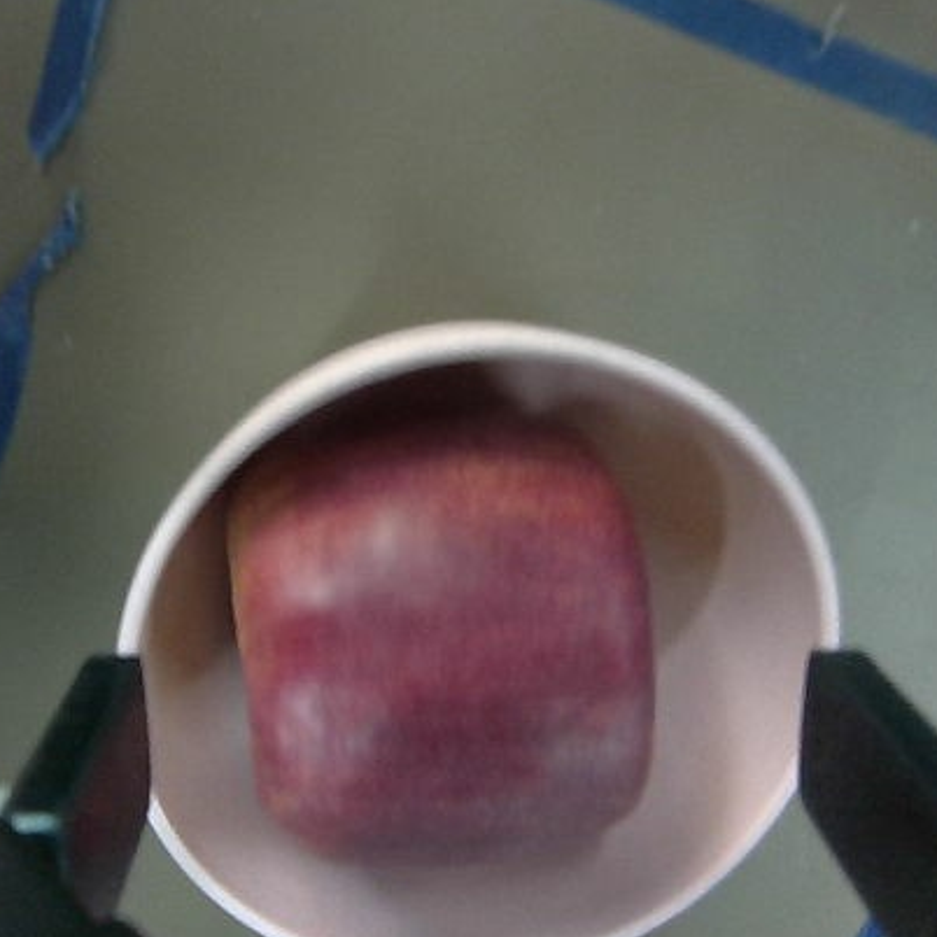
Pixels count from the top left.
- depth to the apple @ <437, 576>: 16 cm
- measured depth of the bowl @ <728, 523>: 19 cm
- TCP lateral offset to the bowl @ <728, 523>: 5 cm to the right
